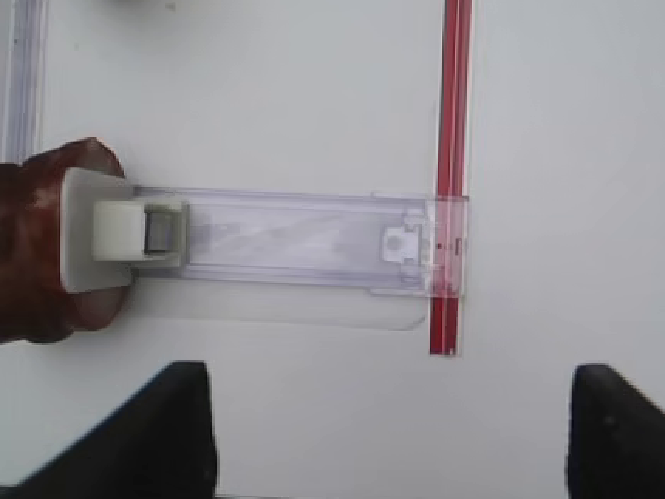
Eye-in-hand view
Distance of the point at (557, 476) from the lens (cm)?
The point at (557, 476) sits about 28.0 centimeters away.

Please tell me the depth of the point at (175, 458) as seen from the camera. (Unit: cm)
Somewhere near 10.3 centimeters.

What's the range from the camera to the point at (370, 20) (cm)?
Depth: 28.4 centimeters.

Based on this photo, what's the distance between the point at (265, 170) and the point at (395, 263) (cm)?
Around 6.1 centimeters, point to point.

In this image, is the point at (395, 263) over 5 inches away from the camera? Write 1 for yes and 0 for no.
1

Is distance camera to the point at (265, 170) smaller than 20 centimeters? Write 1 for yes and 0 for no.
0

